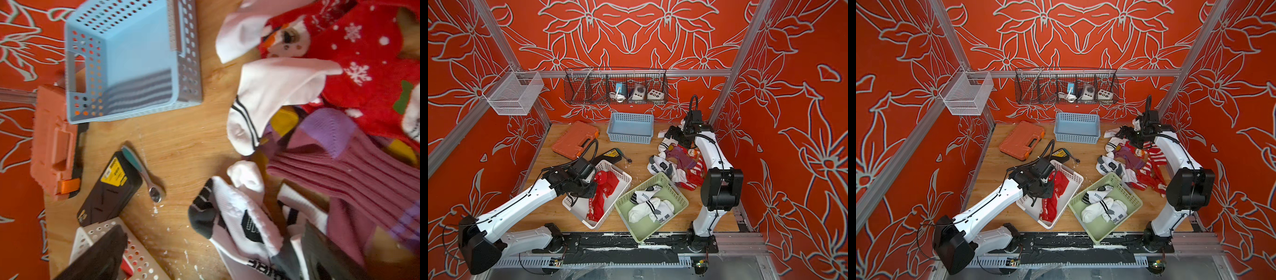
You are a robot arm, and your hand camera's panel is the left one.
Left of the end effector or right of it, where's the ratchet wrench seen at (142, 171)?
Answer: Left
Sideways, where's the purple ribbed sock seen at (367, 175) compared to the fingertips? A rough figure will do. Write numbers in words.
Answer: Six inches right
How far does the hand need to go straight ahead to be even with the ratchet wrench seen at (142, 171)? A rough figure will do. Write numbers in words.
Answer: Ten inches
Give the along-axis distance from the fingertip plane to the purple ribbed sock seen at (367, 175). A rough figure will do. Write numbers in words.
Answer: Three inches
